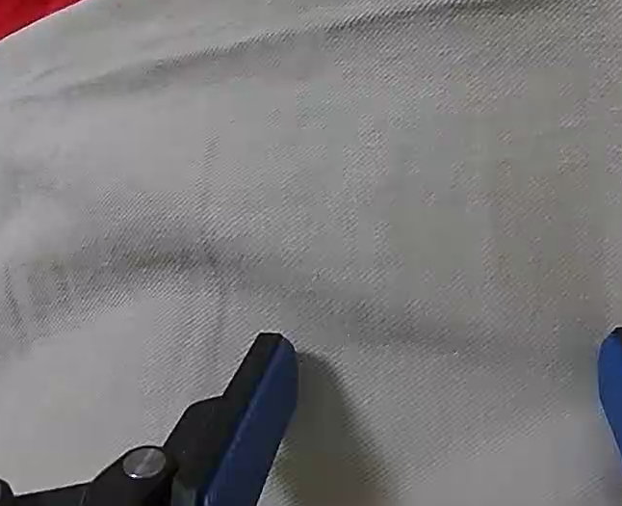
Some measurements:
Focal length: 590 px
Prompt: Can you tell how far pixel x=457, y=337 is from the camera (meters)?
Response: About 0.113m from the camera.

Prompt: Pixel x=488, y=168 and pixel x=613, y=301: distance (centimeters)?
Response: Best guess: 3.7cm.

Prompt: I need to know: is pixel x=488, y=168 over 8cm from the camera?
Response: yep

